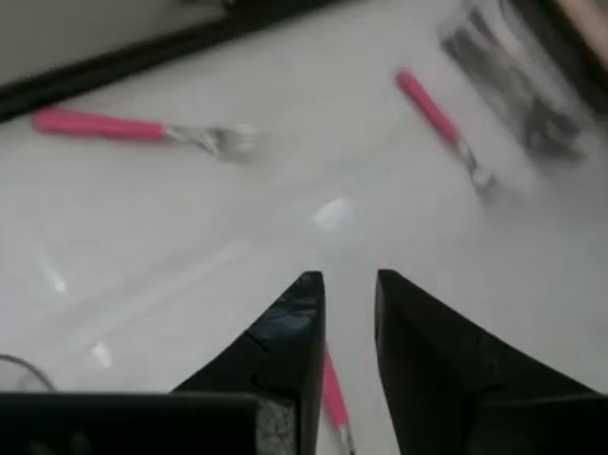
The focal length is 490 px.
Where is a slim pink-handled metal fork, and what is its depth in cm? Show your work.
Position in the image: (224, 140)
Opposite edges: (32, 121), (251, 143)
Span in pixels = √((251 - 32)² + (143 - 121)²) = 220 px
True span ≈ 17.3 cm
Distance = focal length × true span / span in pixels = 490 × 17.3 / 220 = 38.5 cm
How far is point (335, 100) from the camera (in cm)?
49.0
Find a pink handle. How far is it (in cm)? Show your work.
Position in the image: (56, 119)
Opposite edges: (34, 117), (164, 134)
Span in pixels = √((164 - 34)² + (134 - 117)²) = 131 px
True span ≈ 9.6 cm
Distance = focal length × true span / span in pixels = 490 × 9.6 / 131 = 35.9 cm
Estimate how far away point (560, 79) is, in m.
0.639
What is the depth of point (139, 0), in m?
1.445
